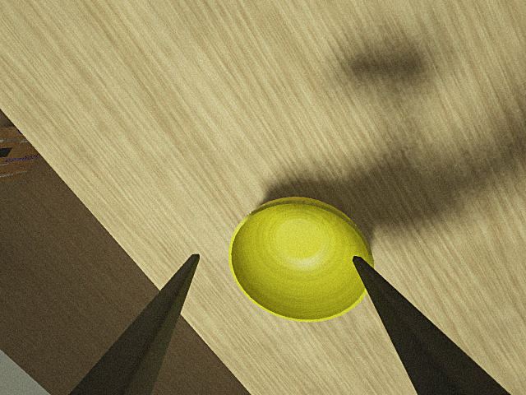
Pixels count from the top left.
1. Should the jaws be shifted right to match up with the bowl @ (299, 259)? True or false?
true
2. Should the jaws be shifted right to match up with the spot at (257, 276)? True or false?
false
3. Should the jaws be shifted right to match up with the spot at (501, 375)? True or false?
true
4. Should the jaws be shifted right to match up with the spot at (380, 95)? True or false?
true
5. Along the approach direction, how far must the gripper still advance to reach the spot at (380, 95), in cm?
9.3 centimetres
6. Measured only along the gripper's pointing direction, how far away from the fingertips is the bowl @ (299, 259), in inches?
3.6 inches
